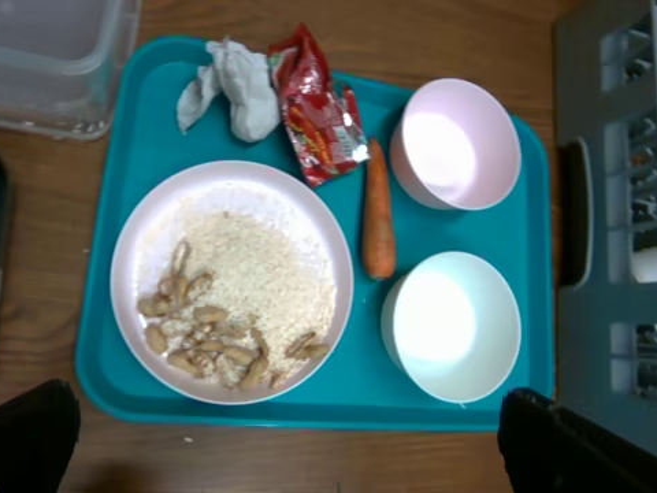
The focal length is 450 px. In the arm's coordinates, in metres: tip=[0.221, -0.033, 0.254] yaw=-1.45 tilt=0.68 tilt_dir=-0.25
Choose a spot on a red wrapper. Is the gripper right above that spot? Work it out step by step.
Red wrapper: pixel (320, 114)
Where the gripper would land: (195, 348)
Gap right in the image ≈ 0.099 m
Gap up in the image ≈ 0.199 m
Image right, in the arm's axes = (cos(yaw), sin(yaw)) = (cos(-1.45), sin(-1.45)) = (0.121, -0.993)
Image up, in the arm's axes = (-sin(yaw), cos(yaw)) = (0.993, 0.121)
Move = gap right * image right + gap up * image up = 0.099 * (0.121, -0.993) + 0.199 * (0.993, 0.121) = (0.210, -0.074) m
New position = tip + move = (0.221, -0.033) + (0.210, -0.074) = (0.431, -0.107) m
Distance to move = sqrt(0.210^2 + (-0.074)^2) = 0.223 m
Lined up (within 0.02 m)? 0.223 >= 0.02, so no
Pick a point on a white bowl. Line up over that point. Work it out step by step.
White bowl: pixel (451, 314)
Where the gripper would land: (195, 348)
Gap right in the image ≈ 0.224 m
Gap up in the image ≈ 0.027 m
Image right, in the arm's axes = (cos(yaw), sin(yaw)) = (cos(-1.45), sin(-1.45)) = (0.121, -0.993)
Image up, in the arm's axes = (-sin(yaw), cos(yaw)) = (0.993, 0.121)
Move = gap right * image right + gap up * image up = 0.224 * (0.121, -0.993) + 0.027 * (0.993, 0.121) = (0.054, -0.219) m
New position = tip + move = (0.221, -0.033) + (0.054, -0.219) = (0.275, -0.252) m
Distance to move = sqrt(0.054^2 + (-0.219)^2) = 0.226 m
Lined up before the move (within 0.02 m)? 0.226 >= 0.02, so no
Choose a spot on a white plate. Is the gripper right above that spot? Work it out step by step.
White plate: pixel (223, 173)
Where the gripper would land: (195, 348)
Gap right in the image ≈ 0.016 m
Gap up in the image ≈ 0.135 m
Image right, in the arm's axes = (cos(yaw), sin(yaw)) = (cos(-1.45), sin(-1.45)) = (0.121, -0.993)
Image up, in the arm's axes = (-sin(yaw), cos(yaw)) = (0.993, 0.121)
Move = gap right * image right + gap up * image up = 0.016 * (0.121, -0.993) + 0.135 * (0.993, 0.121) = (0.136, 0.000) m
New position = tip + move = (0.221, -0.033) + (0.136, 0.000) = (0.357, -0.033) m
Distance to move = sqrt(0.136^2 + 0.000^2) = 0.136 m
Lined up (within 0.02 m)? 0.136 >= 0.02, so no
